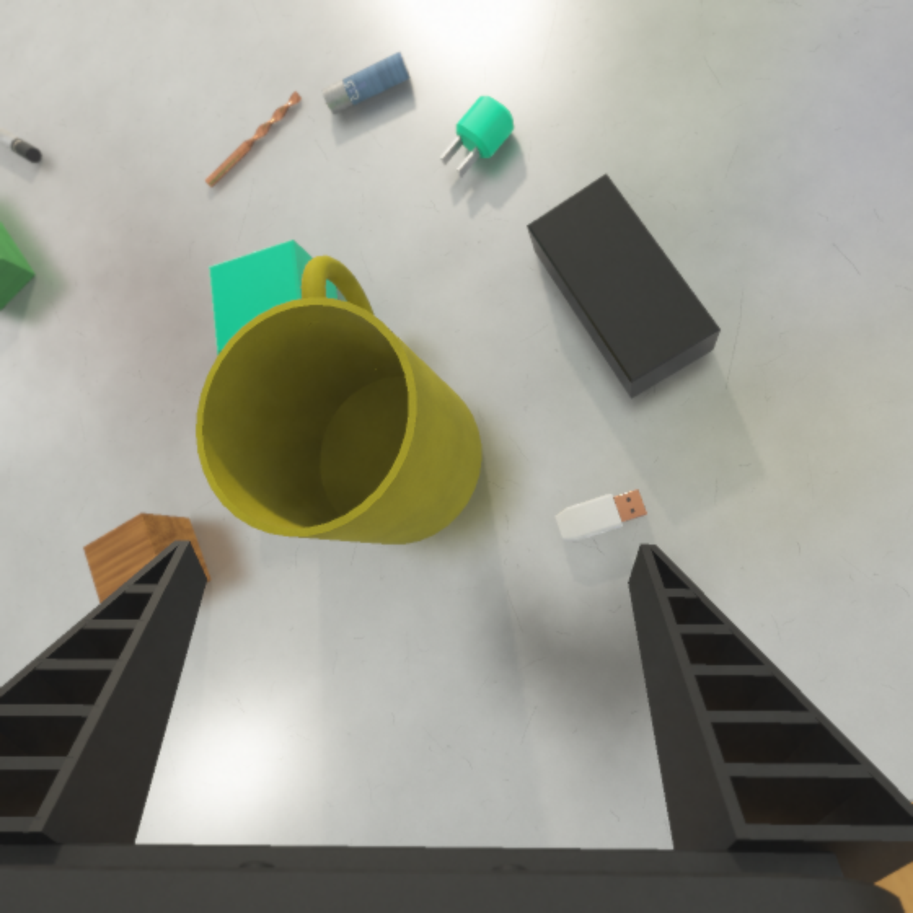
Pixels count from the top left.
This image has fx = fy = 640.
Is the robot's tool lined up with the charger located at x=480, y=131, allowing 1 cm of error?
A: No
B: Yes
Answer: A
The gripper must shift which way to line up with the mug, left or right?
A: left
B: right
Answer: A
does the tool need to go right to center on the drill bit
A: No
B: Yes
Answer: A
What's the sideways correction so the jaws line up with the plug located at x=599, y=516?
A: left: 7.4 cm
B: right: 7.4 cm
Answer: B
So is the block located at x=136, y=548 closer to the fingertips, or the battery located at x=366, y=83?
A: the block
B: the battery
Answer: A
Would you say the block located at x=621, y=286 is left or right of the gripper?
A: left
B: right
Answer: B
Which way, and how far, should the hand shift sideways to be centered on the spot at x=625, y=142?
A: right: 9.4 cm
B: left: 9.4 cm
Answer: A
